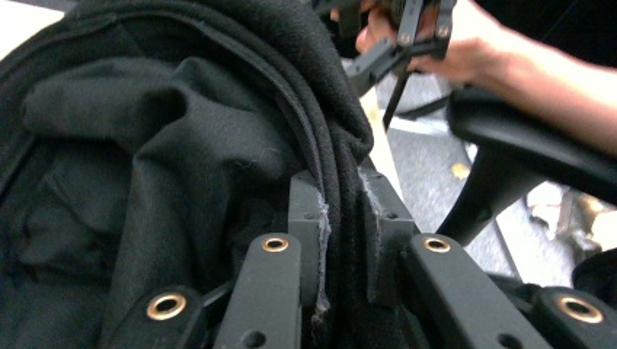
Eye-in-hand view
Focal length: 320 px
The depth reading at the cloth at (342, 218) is 9 cm.
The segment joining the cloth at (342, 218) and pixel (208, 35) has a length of 7 cm.
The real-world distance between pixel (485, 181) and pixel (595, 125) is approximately 11 cm.
